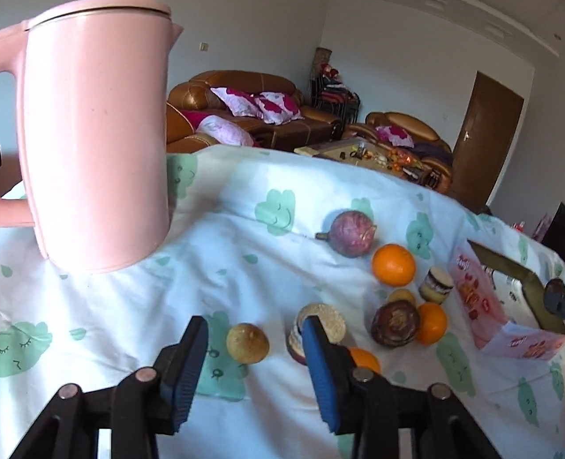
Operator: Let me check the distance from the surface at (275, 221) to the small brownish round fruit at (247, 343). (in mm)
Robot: 160
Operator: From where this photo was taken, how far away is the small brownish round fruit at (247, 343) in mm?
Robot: 148
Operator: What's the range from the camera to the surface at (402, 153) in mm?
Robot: 2257
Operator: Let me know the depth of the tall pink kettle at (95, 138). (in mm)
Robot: 141
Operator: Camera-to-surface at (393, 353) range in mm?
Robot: 188
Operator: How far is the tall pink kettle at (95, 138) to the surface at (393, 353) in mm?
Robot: 271
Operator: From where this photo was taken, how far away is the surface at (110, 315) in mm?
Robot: 157
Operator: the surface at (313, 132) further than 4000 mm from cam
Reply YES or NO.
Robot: NO
